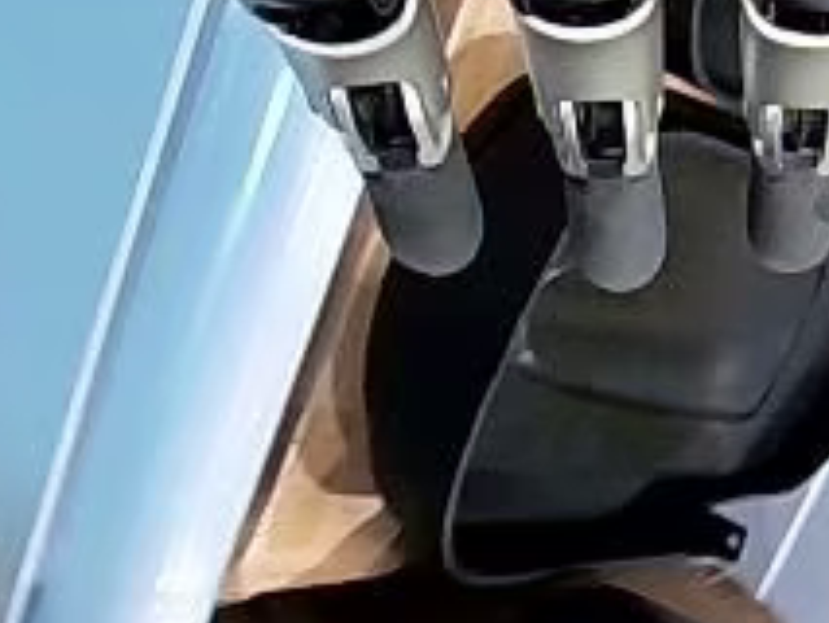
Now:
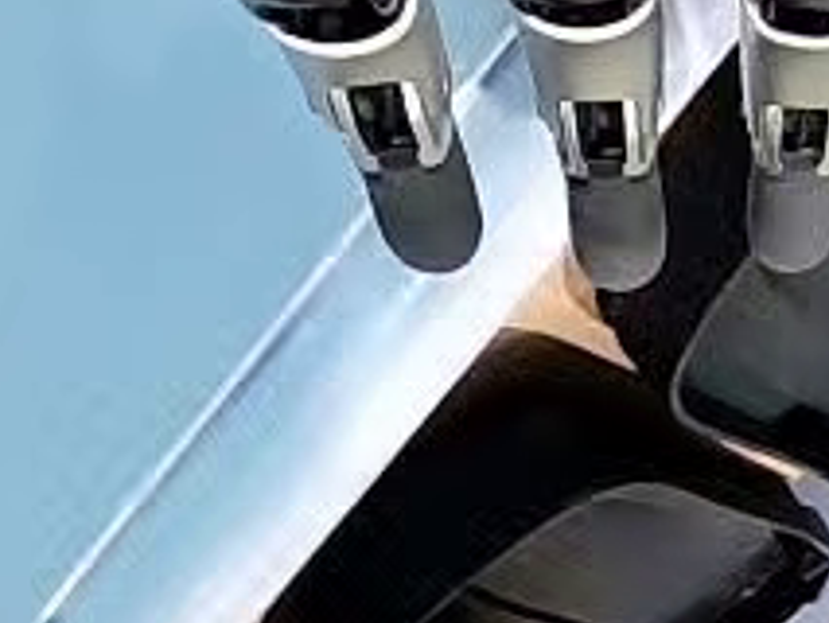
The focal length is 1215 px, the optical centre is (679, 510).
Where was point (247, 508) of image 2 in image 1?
[248, 235]
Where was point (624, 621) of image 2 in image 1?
[739, 399]
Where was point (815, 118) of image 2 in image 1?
on the gripper
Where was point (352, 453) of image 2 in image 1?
[342, 142]
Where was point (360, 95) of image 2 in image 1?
on the gripper
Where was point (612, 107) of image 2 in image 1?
on the gripper
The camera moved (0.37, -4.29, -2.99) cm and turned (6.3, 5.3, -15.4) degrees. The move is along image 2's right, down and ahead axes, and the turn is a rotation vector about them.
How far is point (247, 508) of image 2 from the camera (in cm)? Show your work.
In image 1: (248, 235)
Lens distortion: small
With the camera's turn undone = (248, 235) rotated by (-6.3, -5.3, 15.4) degrees = (203, 244)
Disparity in y = 244 - 508 = -264 px
Pixels from centre = 244 - 510 = -266 px
Depth = (focal length * move down - pixels from centre * move ahead) / disparity = (1215 * (-4.29) - (-266) * (-2.99)) / (-264) = (-5212.35 - 795.34) / (-264) = -6007.69 / (-264) = 22.8 cm
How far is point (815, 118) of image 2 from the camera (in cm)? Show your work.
In image 1: it moves with the camera, so can't triangulate
Depth: about 15.7 cm
